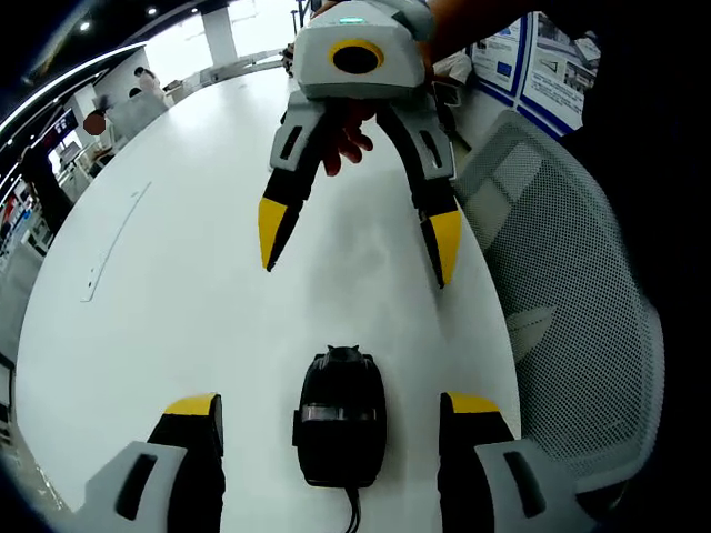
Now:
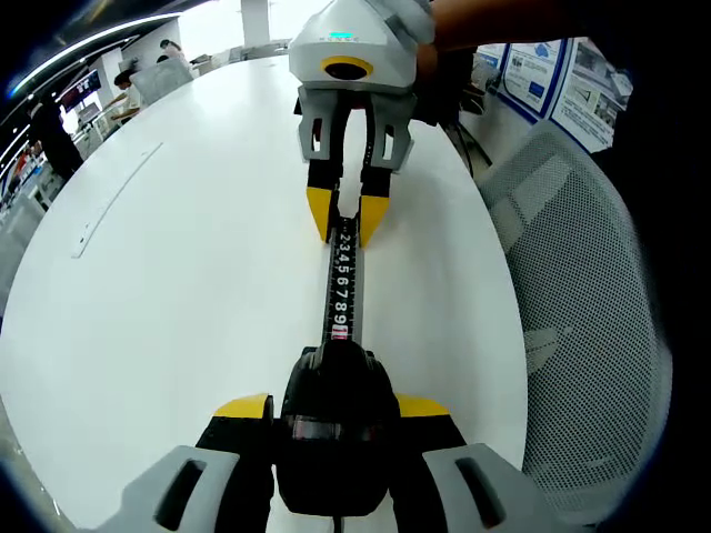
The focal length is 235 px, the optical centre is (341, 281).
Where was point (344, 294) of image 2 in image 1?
moved
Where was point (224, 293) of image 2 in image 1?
[234, 316]
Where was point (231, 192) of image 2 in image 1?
[225, 222]
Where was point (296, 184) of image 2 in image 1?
hidden
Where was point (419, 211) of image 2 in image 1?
[397, 218]
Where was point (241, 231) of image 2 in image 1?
[240, 258]
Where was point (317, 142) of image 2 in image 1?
moved
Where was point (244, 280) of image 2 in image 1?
[249, 302]
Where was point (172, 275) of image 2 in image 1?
[183, 306]
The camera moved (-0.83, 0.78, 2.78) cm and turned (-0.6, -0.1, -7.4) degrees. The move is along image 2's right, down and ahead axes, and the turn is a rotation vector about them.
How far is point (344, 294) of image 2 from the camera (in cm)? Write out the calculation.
Same point in image 1: it moved, so can't triangulate
Estimated depth ≈ 18.2 cm
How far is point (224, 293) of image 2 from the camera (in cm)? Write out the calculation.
Same point in image 1: (234, 316)
Lens distortion: too large to triangulate
Estimated depth ≈ 18.4 cm
